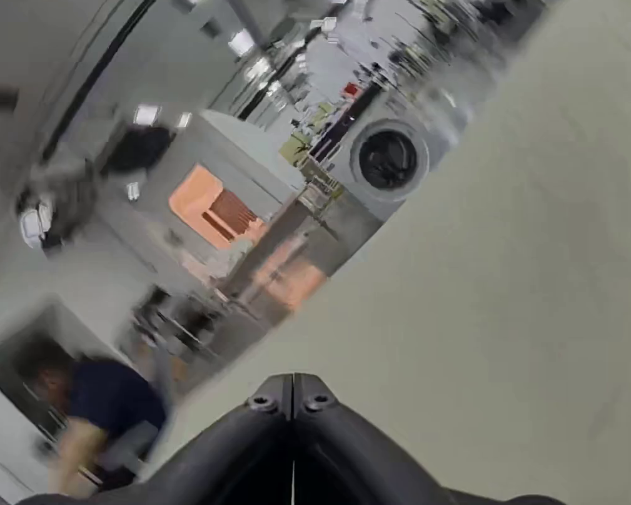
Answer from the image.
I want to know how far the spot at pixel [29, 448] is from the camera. The distance between the lens and the spot at pixel [29, 448] is 2.91 metres.
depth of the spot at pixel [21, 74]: The spot at pixel [21, 74] lies at roughly 3.81 metres from the camera.
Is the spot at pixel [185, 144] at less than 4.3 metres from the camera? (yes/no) no
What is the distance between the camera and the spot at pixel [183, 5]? The distance from the camera to the spot at pixel [183, 5] comes out to 6.07 metres.
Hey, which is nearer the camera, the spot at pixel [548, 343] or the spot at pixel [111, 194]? In the depth comparison of the spot at pixel [548, 343] and the spot at pixel [111, 194], the closer one is the spot at pixel [548, 343].
